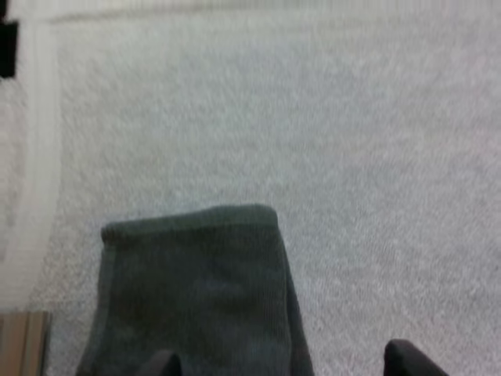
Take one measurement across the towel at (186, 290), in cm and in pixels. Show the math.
Actual size ≈ 15.4 cm
Endpoints: (99, 290), (293, 290)
Size in the image = 293 − 99 = 194 px
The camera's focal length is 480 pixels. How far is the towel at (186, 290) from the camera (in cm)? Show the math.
Depth = focal length × actual size / size in the image = 480 × 15.4 / 194 = 38.1 cm
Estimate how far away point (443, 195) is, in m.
0.42
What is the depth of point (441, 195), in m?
0.42
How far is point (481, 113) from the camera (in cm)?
44.3
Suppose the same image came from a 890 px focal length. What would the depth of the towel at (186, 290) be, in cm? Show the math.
Depth = focal length × actual size / size in the image = 890 × 15.4 / 194 = 70.6 cm
